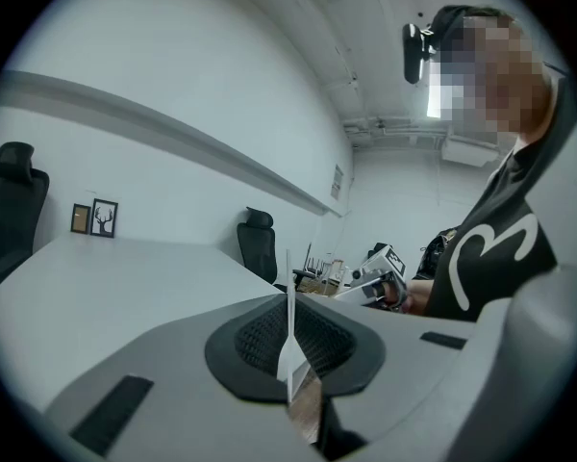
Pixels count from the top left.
Looking at this photo, would you say the point at (215, 159) is nearer to the camera than the point at (361, 299)?
a: Yes
b: No
=> b
What distance separates the point at (413, 166) from the camera?
a: 859 millimetres
b: 1314 millimetres
c: 2010 millimetres
=> c
Could you estimate how far the point at (331, 192) is from the camera?
a: 3027 millimetres
b: 2088 millimetres
=> b
camera distance: the point at (265, 124) less than the point at (341, 198)?
a: No
b: Yes
=> b
How far is it from the point at (413, 166) over to the point at (265, 124)?
a: 1844 millimetres
b: 2661 millimetres
=> b
How far back from the lens is the point at (291, 110)?
a: 1722 millimetres
b: 2570 millimetres
c: 1154 millimetres
d: 3834 millimetres
=> c
Please determine how far apart the point at (291, 110) and the point at (341, 198) are.
a: 1715 millimetres
b: 2525 millimetres
=> a
